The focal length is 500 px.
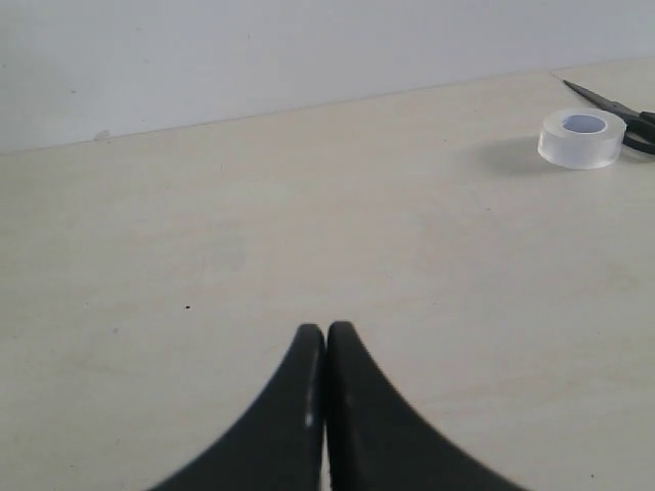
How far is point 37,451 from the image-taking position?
0.305 meters

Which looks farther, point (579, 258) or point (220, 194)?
point (220, 194)

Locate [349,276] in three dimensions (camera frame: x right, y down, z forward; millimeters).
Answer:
(18, 42, 398)

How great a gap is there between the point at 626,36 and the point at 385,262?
0.501 metres

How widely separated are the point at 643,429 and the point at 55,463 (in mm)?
331

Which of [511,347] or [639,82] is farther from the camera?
[639,82]

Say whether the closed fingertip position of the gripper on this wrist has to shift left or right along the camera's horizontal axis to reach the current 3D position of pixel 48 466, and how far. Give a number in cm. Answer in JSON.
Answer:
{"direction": "left", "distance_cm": 16.1}

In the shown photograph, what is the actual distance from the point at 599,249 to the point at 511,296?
0.089 meters

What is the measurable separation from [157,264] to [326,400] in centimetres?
37.2

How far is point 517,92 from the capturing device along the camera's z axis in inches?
25.03

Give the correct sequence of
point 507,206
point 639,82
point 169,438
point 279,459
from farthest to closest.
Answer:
1. point 639,82
2. point 507,206
3. point 169,438
4. point 279,459

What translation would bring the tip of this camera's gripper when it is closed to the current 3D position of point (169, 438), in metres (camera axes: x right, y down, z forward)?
(-0.093, 0.095, 0.182)

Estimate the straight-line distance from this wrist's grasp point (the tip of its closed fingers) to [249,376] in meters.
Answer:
0.228

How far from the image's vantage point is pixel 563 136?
474 millimetres

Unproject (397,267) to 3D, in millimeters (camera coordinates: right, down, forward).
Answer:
(56, 35, 400)

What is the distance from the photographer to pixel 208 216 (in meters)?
0.492

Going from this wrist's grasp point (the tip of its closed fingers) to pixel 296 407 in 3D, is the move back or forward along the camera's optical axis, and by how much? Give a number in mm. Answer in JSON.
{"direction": "back", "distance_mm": 40}

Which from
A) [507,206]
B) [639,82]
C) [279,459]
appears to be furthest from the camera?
[639,82]

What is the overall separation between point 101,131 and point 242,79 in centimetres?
19.9

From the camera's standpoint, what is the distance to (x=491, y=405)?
29.5 cm

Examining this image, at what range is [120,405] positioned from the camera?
0.325 m

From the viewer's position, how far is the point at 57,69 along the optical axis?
0.611m

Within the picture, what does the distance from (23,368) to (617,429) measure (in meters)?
0.382

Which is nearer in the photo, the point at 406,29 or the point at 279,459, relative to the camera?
the point at 279,459

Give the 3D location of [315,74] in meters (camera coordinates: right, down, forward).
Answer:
(-0.014, -0.192, 0.646)

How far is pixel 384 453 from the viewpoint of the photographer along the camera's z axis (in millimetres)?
67

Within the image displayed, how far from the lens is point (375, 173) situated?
20.48 inches
